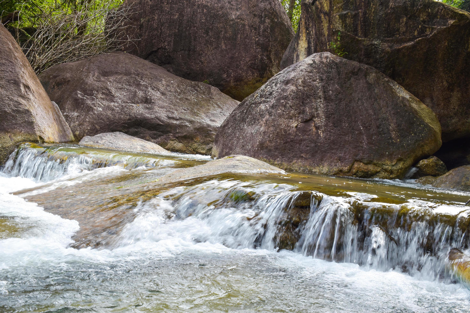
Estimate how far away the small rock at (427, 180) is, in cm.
528.1
